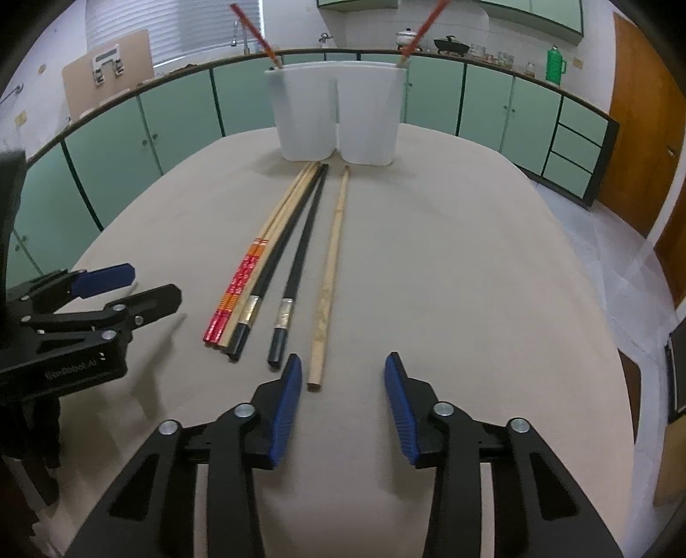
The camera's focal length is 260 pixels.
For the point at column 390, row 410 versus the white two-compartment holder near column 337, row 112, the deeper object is the white two-compartment holder near column 337, row 112.
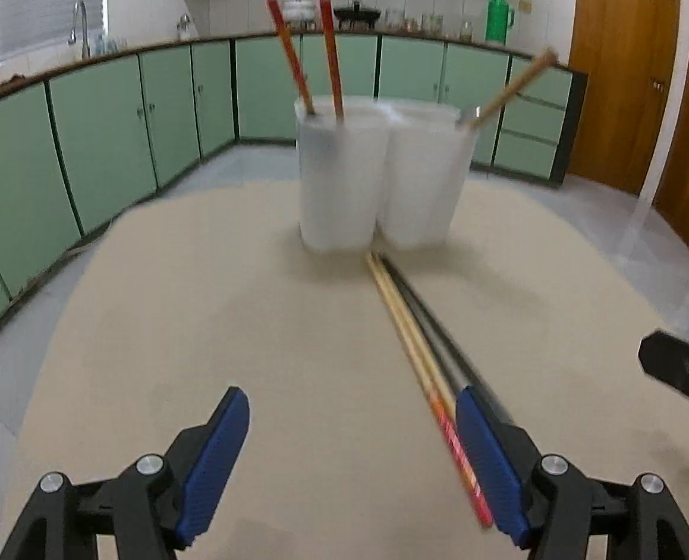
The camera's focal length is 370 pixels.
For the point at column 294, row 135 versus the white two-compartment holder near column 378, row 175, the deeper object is the point at column 294, row 135.
